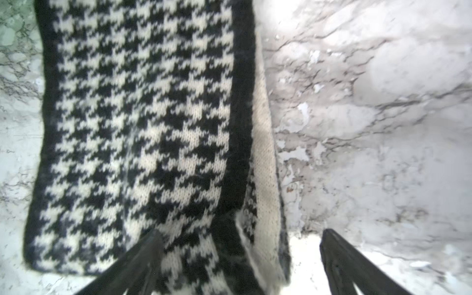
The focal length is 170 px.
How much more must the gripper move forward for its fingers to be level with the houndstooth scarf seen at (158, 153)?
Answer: Roughly 0.045 m.
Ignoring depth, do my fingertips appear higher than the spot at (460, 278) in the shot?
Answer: Yes.
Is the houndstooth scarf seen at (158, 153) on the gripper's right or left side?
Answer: Left.
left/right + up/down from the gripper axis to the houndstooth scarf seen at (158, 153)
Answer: Left by 0.060 m / up by 0.029 m.
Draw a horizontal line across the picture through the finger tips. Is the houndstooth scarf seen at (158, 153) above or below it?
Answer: Above.
